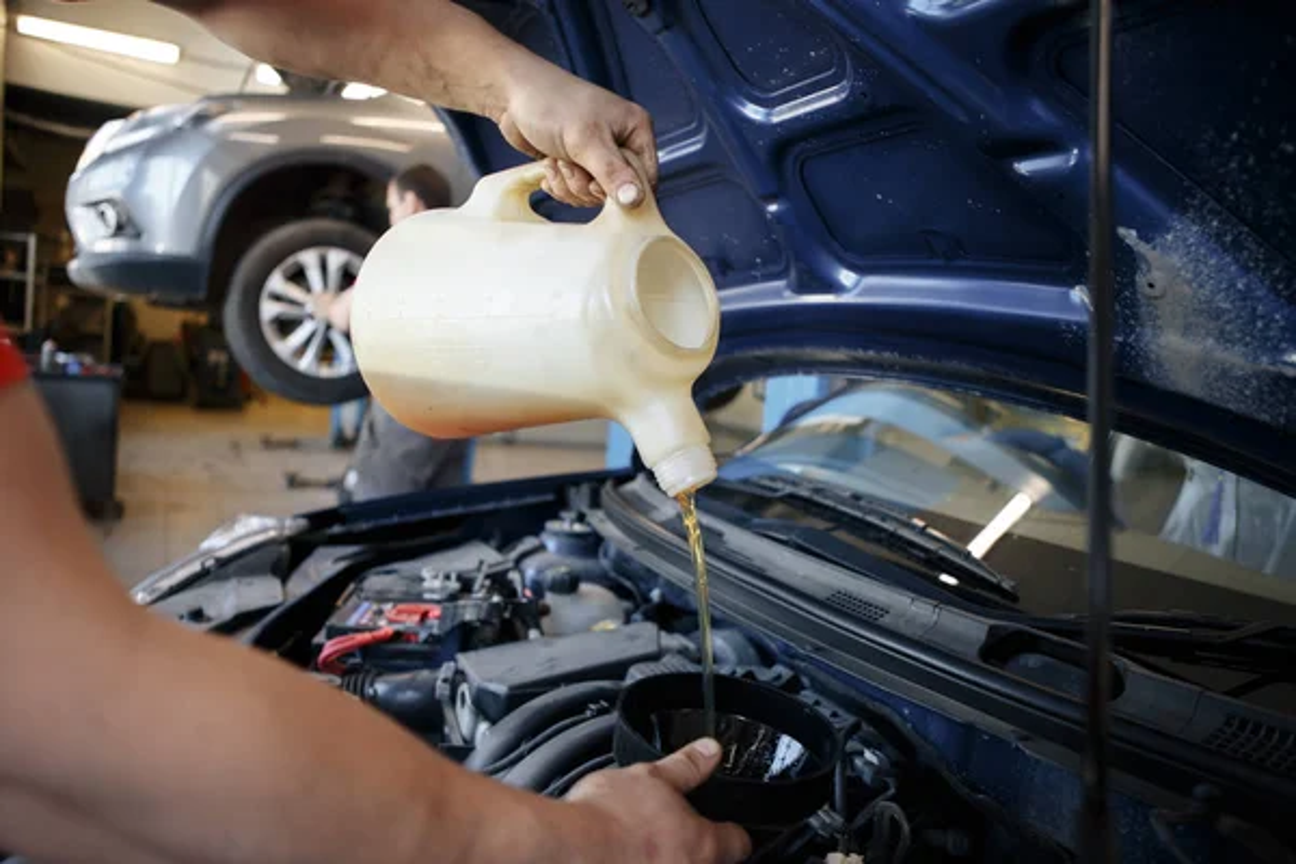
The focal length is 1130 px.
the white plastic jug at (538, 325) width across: 18 centimeters
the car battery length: 22 centimeters
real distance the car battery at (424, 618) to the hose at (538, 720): 27 centimeters
